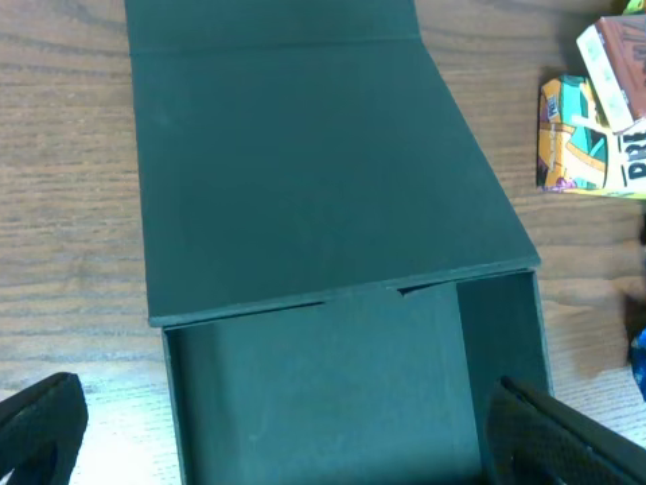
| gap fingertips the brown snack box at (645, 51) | 34.1 centimeters |
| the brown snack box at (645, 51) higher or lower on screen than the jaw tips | higher |
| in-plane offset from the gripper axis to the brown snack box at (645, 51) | right 23.6 centimeters, up 6.0 centimeters |
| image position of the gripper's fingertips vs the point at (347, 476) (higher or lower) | higher |
